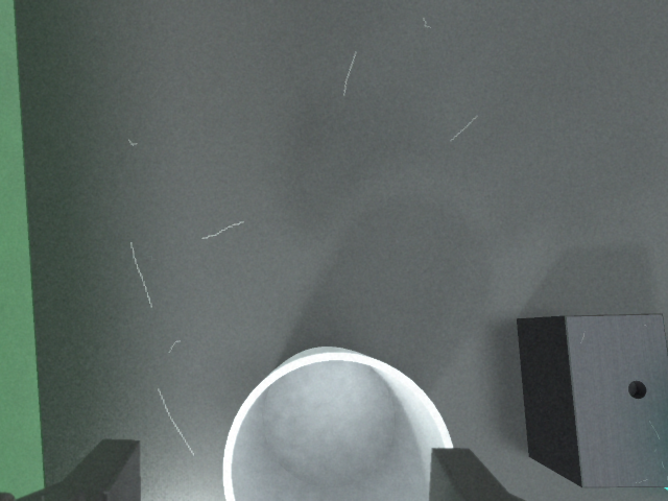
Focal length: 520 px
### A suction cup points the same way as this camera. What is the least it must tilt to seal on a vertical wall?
~81°.

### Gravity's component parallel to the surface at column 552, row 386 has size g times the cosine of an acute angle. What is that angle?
~0°.

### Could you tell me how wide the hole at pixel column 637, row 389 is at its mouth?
~7mm.

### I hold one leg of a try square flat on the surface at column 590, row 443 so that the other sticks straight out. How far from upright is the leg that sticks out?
~0°.

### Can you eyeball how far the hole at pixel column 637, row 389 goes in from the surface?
~7mm.

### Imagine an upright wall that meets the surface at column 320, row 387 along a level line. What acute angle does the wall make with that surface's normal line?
~0°.

